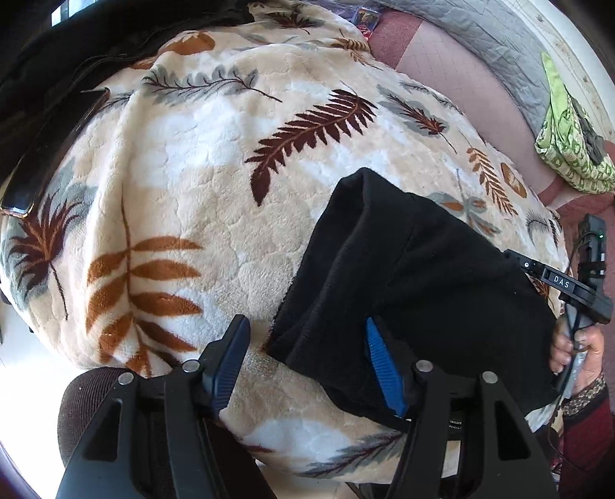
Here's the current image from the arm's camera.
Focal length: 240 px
camera-to-spot at [321, 306] distance (inches):
4.4
the spot at [379, 320] depth from viewpoint (inches):
4.1
point-to-point distance the spot at [319, 142]–the spot at [364, 260] (inches):
5.1
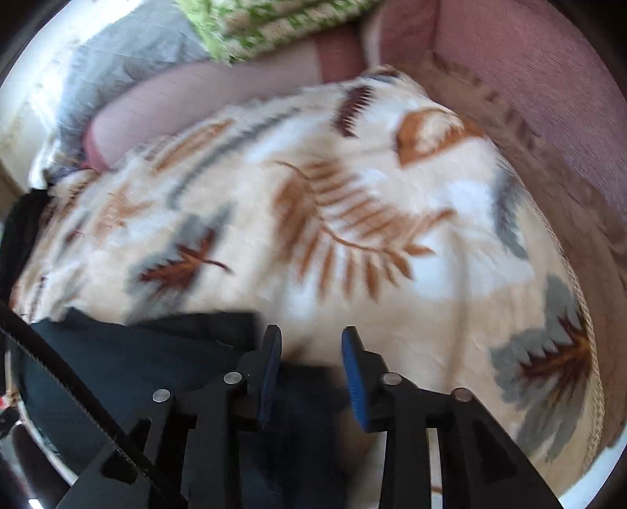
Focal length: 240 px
camera-to-spot at [111, 238] distance (inches):
10.1
the spot at [145, 294] depth from viewpoint (inches):
7.8
point-to-point distance the spot at [175, 132]–the spot at [145, 294] (inches):
17.0
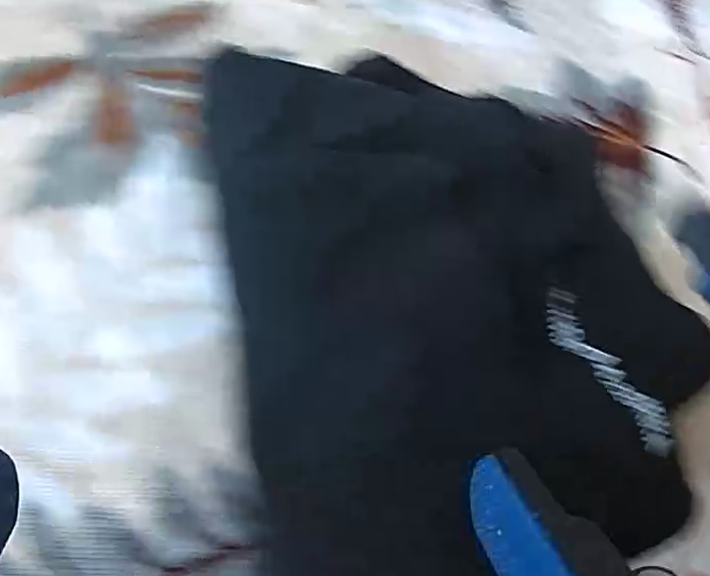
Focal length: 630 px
camera-to-spot at [122, 232] distance (inches):
8.3
the spot at [508, 284] depth from viewpoint (inches):
7.2
point-to-point distance the spot at [508, 284]–the spot at [146, 74] (inches):
7.0
